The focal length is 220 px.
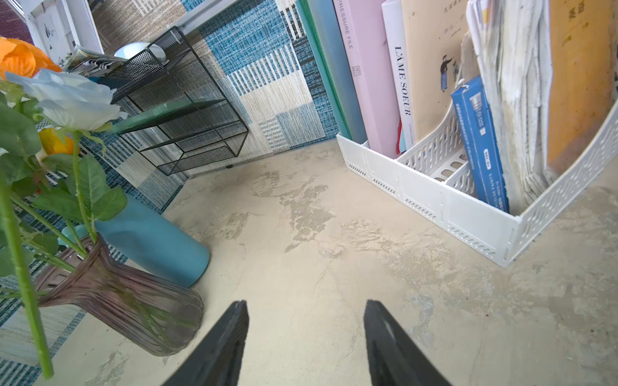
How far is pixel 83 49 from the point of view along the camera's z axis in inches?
16.30

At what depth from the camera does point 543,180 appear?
0.260 meters

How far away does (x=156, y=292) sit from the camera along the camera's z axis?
356mm

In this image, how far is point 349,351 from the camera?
28.1cm

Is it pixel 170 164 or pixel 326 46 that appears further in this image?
pixel 170 164

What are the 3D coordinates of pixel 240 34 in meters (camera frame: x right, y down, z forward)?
(-0.162, -0.368, 0.547)

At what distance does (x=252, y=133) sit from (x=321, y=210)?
1.333 ft

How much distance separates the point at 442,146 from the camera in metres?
0.385

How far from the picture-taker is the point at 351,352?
27.9 cm

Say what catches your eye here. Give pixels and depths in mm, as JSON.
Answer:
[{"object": "purple vase", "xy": [116, 301], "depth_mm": 310}, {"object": "blue vase", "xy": [151, 240], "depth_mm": 403}]

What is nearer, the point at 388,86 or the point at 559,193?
the point at 559,193

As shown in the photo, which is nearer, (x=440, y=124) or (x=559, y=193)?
(x=559, y=193)

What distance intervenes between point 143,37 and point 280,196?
548 mm

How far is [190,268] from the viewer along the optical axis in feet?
1.510

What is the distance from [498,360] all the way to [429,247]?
13.2 cm

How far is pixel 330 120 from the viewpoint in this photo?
0.654 metres

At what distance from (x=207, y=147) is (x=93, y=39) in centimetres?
37.4

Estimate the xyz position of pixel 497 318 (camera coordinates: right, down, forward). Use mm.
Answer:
(217, 134, 245)
